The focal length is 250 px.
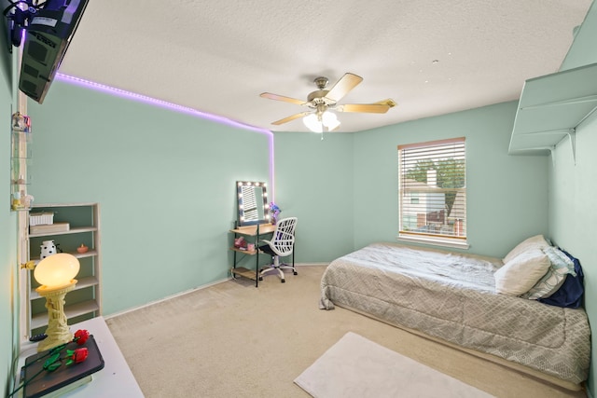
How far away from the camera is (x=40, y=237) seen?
2.26 metres

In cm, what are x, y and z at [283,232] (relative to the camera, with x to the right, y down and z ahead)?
(-23, 51, 375)

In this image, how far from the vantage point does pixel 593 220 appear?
1.54 m

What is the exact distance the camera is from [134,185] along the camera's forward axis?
284cm

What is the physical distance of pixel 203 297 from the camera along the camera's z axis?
3145 millimetres

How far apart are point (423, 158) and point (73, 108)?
434 cm

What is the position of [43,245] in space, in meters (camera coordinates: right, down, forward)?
(-2.17, 0.40, 2.10)

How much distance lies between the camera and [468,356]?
6.63 ft

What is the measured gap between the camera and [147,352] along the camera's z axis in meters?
2.08

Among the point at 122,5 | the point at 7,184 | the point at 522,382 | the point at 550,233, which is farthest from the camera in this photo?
the point at 550,233

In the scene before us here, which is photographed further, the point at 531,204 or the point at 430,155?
the point at 430,155

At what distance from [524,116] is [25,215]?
11.6 feet

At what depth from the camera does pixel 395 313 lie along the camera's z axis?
244 centimetres

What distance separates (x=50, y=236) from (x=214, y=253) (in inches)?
68.9

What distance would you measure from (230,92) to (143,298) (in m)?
2.58

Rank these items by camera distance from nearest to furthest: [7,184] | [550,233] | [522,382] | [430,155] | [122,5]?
[7,184] → [122,5] → [522,382] → [550,233] → [430,155]

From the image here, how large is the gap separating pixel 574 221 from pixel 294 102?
2.44 m

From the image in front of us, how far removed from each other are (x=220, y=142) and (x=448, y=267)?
3388mm

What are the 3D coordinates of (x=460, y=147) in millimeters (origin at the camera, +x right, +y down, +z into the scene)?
(2264, -718, 3461)

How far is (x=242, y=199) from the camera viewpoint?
397cm

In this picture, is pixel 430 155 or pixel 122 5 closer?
pixel 122 5

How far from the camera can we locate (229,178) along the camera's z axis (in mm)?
3816

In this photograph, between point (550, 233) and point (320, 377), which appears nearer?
point (320, 377)
